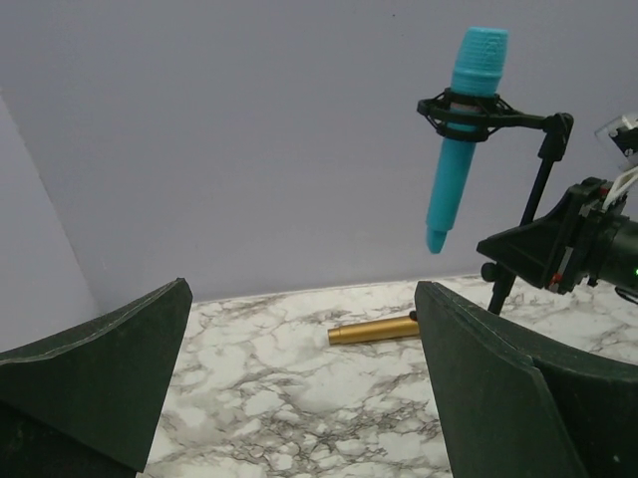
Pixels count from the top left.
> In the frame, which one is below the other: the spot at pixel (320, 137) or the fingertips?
The fingertips.
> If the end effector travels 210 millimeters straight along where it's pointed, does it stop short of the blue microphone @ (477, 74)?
Yes.
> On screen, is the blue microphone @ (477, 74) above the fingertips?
Yes.
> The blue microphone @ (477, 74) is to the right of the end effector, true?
Yes.
